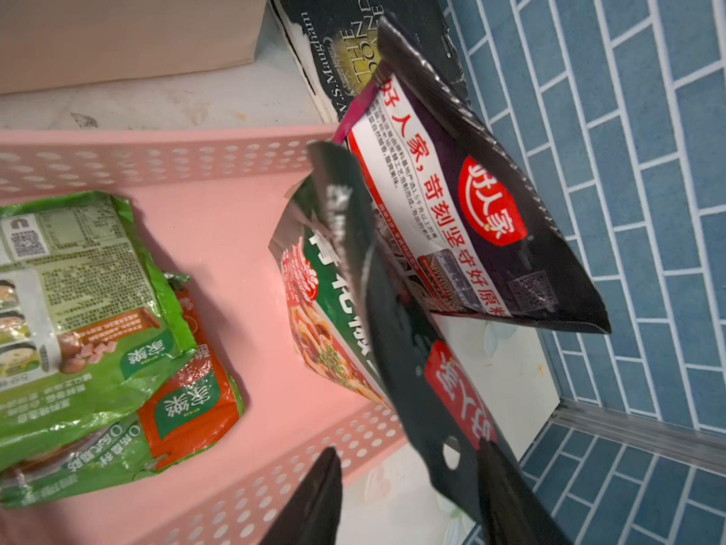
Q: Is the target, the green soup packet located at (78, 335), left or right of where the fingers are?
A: left
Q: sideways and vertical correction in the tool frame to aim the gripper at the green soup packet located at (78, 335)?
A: The gripper should go 21.0 cm to the left and 2.8 cm down.
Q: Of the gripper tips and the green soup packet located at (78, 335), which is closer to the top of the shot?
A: The green soup packet located at (78, 335) is nearer the top of the shot than the gripper tips.
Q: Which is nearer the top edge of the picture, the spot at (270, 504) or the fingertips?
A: The fingertips are closer to the top edge than the spot at (270, 504).
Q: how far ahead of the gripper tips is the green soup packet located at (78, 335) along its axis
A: 9.7 cm ahead.
